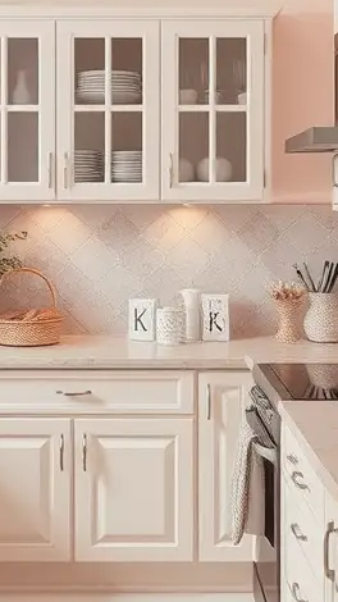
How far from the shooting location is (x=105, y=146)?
414 centimetres

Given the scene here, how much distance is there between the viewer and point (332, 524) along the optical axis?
7.49 feet

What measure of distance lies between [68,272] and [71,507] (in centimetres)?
102

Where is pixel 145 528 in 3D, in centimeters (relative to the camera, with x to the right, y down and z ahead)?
(-9, 84, 400)

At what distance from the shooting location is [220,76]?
4.15 m

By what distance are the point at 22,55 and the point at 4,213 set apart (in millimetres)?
699

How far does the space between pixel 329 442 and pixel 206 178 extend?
1.89 metres

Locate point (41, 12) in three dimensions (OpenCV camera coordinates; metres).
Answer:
(-0.50, -1.13, 4.04)

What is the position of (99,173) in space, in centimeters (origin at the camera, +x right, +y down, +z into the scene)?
(-28, -50, 415)

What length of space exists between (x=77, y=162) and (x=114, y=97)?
0.96 feet

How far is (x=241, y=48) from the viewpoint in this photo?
4138mm

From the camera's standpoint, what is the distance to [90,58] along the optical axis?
411 centimetres

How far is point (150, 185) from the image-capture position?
4.15m

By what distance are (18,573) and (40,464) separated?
44cm

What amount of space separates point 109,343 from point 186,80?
110 centimetres

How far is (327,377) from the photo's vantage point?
341cm

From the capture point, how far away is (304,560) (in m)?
2.67

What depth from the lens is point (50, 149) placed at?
4105 millimetres
